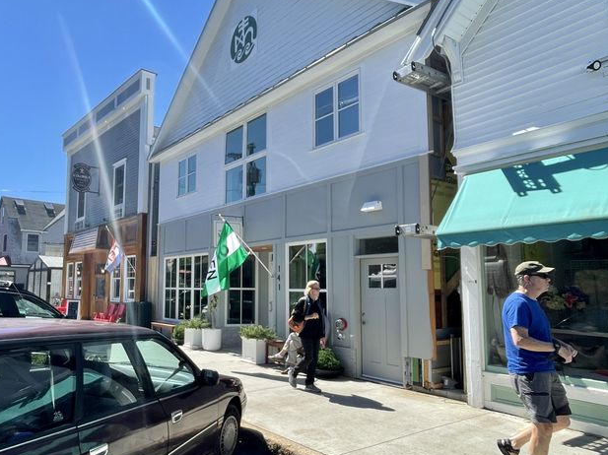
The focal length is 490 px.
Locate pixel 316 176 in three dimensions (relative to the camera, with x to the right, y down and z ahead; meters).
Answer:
(0.26, -1.05, 10.21)

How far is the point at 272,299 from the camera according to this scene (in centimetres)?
1115

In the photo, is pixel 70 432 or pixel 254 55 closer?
pixel 70 432

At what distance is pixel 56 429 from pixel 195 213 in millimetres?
12310

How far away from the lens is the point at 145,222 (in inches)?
694

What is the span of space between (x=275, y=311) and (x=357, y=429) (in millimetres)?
5324

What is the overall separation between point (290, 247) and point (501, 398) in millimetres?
5369

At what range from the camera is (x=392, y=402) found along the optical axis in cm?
717

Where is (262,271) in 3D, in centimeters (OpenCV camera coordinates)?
(-112, 118, 1334)

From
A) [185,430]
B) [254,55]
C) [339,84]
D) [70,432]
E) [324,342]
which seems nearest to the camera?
[70,432]

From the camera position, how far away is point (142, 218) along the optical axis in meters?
17.5

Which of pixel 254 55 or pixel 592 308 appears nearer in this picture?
pixel 592 308

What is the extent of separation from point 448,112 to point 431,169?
4.06 feet

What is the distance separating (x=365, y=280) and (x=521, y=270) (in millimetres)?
4953

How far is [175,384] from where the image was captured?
160 inches

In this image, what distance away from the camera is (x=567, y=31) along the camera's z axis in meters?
6.29

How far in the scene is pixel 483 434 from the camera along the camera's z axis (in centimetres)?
569

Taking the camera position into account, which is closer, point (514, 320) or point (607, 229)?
point (514, 320)

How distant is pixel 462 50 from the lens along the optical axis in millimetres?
7454

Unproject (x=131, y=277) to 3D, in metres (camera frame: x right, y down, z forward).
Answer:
(-6.37, 1.83, 18.07)

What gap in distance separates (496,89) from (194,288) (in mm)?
10301

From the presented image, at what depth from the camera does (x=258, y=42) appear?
13168mm

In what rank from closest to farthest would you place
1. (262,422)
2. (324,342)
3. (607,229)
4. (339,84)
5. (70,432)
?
1. (70,432)
2. (607,229)
3. (262,422)
4. (324,342)
5. (339,84)
